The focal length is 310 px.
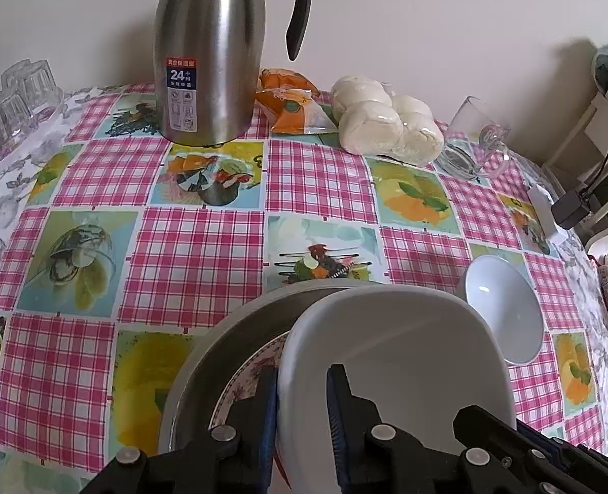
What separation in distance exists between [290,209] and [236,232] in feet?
0.201

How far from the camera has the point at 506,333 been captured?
0.269 meters

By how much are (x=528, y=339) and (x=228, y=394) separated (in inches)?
11.20

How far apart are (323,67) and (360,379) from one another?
49.9cm

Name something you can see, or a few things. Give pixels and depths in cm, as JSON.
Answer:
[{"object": "steel jug", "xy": [211, 47], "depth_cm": 26.0}, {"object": "white bowl", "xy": [404, 352], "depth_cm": 14.8}, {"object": "orange packet", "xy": [292, 103], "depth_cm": 36.7}, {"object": "table", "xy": [201, 250], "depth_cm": 27.2}]

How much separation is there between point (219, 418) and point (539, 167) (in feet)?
2.945

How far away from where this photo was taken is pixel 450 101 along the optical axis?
527mm

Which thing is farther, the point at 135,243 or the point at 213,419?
the point at 135,243

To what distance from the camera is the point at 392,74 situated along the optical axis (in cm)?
48.6

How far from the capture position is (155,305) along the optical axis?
0.764 ft

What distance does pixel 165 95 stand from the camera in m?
0.299

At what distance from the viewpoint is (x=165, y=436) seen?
136 millimetres

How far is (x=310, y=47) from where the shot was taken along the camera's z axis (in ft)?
1.455

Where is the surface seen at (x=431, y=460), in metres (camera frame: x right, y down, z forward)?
(0.034, 0.054, 0.062)

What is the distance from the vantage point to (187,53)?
25.7cm

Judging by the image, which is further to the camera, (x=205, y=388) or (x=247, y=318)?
(x=247, y=318)

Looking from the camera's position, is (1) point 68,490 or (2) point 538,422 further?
(2) point 538,422

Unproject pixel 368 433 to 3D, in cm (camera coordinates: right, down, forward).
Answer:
(1.7, 4.8, 7.0)
